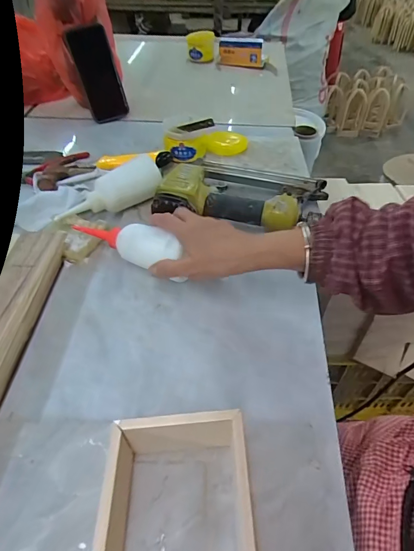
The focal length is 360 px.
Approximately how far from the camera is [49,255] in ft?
1.45

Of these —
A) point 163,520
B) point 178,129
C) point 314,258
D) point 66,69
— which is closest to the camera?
point 163,520

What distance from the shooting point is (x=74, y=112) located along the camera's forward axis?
2.646 ft

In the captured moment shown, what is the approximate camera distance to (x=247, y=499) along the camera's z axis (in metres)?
0.24

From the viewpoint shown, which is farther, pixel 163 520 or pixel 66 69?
pixel 66 69

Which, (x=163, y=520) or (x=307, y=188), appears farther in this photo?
(x=307, y=188)

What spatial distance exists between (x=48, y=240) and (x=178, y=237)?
18.2 centimetres

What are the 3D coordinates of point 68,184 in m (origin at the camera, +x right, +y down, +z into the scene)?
(-0.220, -0.145, 0.565)

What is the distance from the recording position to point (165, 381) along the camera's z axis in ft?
1.18

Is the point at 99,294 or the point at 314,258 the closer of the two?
the point at 314,258

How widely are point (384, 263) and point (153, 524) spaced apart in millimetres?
286

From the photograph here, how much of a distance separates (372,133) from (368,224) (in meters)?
2.27

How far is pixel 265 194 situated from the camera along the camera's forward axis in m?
0.57

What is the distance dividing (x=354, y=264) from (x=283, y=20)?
173.4cm

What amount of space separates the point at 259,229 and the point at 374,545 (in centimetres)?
36.0

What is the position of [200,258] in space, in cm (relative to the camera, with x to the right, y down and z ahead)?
(-0.7, -1.8, 38.0)

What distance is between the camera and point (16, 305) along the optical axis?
0.39m

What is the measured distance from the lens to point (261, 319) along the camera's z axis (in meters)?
0.42

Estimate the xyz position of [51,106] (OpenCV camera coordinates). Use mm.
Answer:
(-367, -399, 840)

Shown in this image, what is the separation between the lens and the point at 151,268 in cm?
41.7

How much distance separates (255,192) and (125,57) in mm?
986

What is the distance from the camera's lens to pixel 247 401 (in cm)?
34.9

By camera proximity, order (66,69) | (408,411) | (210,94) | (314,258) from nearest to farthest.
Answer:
(314,258) < (66,69) < (408,411) < (210,94)
